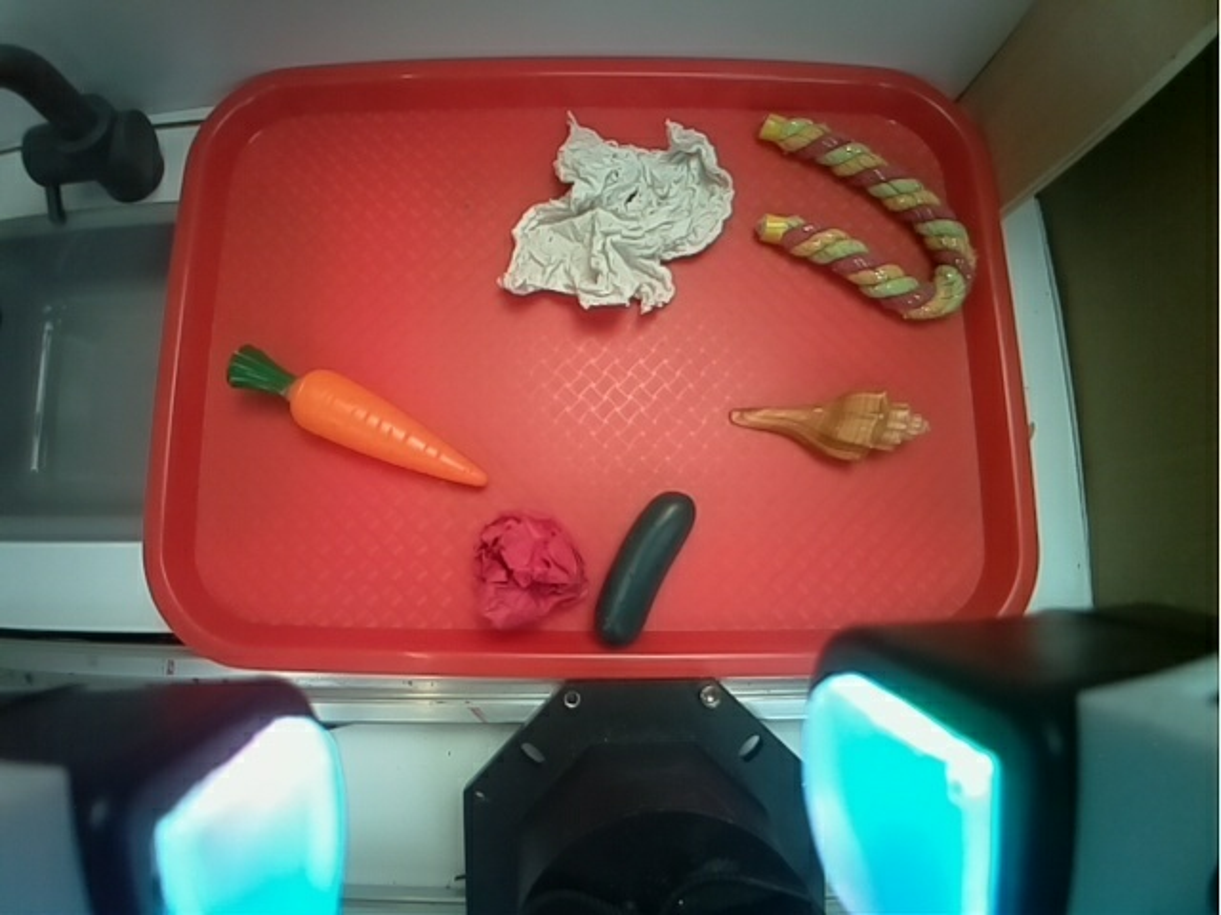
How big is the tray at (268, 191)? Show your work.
Real span ~ 40.3 cm
Edge pixels: (161, 368), (1017, 368)
Span in pixels = 1017 - 161 = 856 px
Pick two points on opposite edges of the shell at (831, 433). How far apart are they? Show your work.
Real span ~ 2.6 cm
Edge pixels: (827, 402), (835, 459)
Span in pixels = sqrt((835 - 827)**2 + (459 - 402)**2) = 58 px
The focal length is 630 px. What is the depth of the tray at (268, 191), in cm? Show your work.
Depth = focal length * real span / span in pixels = 630 * 40.3 / 856 = 29.7 cm
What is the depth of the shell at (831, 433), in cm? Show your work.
Depth = focal length * real span / span in pixels = 630 * 2.6 / 58 = 28.2 cm
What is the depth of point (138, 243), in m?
0.306
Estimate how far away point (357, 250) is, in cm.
30.5
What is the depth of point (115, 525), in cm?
29.0
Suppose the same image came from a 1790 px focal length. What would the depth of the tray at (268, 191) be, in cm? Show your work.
Depth = focal length * real span / span in pixels = 1790 * 40.3 / 856 = 84.3 cm
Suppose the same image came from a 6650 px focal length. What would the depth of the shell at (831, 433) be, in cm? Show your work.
Depth = focal length * real span / span in pixels = 6650 * 2.6 / 58 = 298.1 cm
